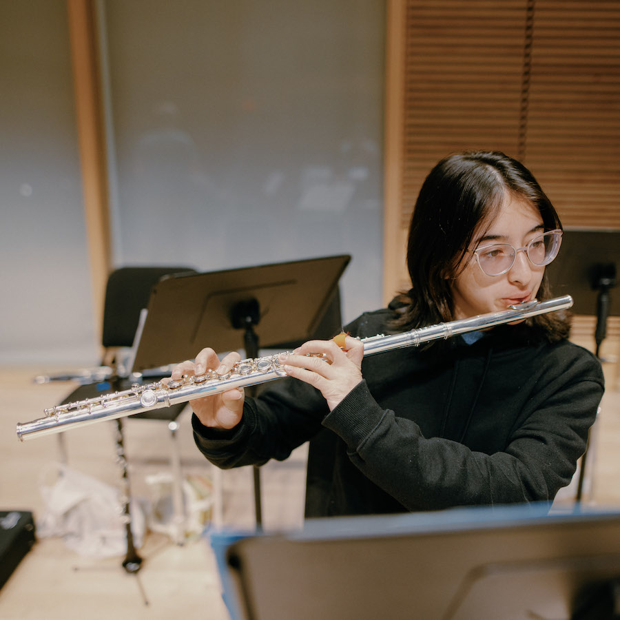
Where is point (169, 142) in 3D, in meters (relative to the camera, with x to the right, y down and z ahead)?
(-0.95, -1.13, 3.46)

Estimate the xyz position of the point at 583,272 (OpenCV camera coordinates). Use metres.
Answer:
(0.99, -0.14, 1.85)

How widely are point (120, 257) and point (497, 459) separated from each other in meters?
3.29

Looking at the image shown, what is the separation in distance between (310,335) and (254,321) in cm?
47

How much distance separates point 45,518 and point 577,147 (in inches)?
137

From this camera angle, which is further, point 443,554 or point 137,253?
point 137,253

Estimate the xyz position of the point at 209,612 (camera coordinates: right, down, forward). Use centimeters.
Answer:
(-34, 102, 173)

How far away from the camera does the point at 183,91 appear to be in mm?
3367

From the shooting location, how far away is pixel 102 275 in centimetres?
350

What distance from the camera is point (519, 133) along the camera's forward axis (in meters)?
3.16

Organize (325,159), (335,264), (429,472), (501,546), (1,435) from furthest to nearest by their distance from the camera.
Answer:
(325,159), (1,435), (335,264), (429,472), (501,546)

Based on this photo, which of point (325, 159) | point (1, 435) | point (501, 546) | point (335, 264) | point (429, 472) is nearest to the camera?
point (501, 546)

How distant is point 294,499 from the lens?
2326mm

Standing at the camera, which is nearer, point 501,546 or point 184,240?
point 501,546

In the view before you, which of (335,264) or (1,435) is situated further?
(1,435)

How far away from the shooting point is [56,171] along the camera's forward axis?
3531 mm

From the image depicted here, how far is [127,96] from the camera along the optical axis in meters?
3.40

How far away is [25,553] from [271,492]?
1.01 metres

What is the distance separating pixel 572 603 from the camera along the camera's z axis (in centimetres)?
60

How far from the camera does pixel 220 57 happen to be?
330 cm

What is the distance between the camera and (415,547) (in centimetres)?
55

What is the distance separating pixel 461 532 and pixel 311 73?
3.27 m

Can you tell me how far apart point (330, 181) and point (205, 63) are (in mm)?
1097
